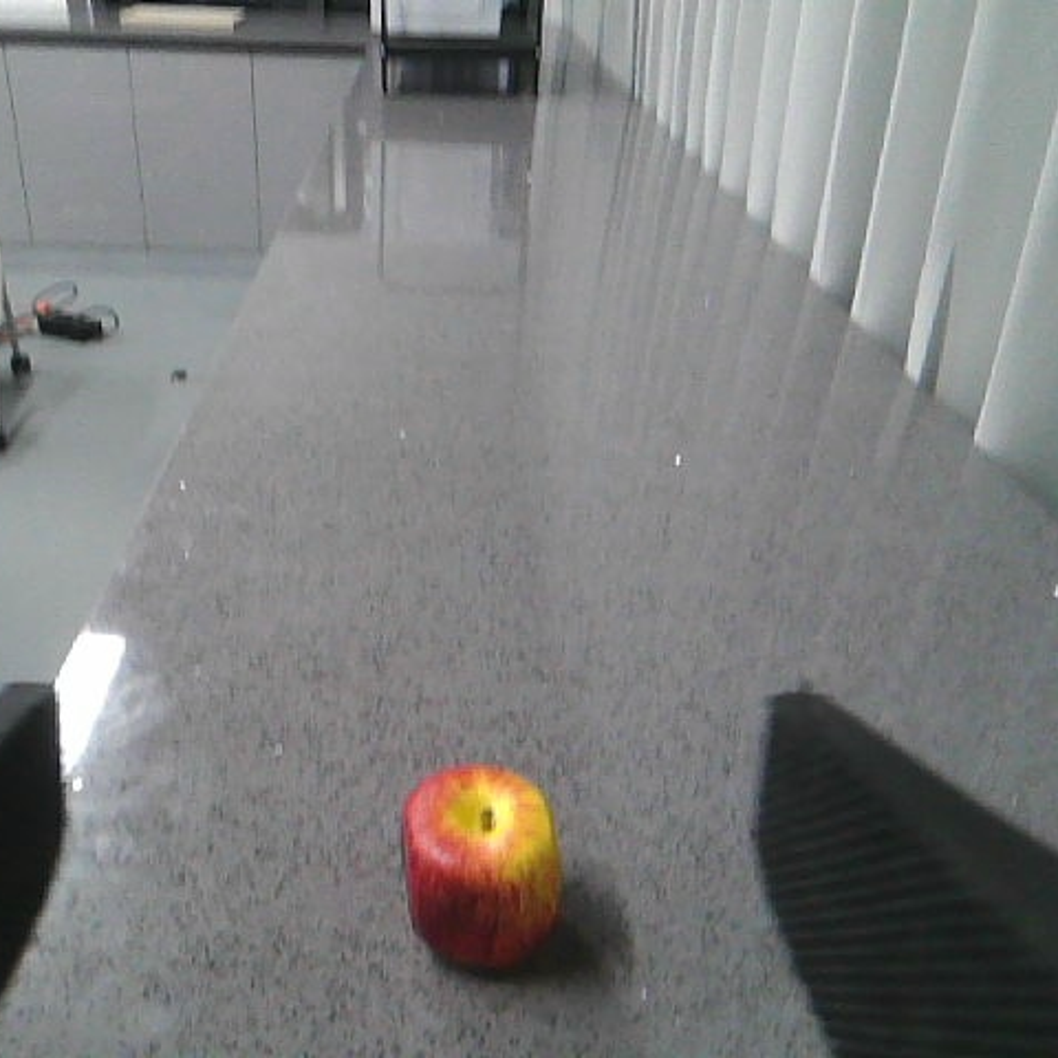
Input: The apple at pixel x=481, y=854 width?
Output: Around 6.2 cm.
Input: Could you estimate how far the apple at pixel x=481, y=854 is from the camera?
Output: Around 42.3 cm.
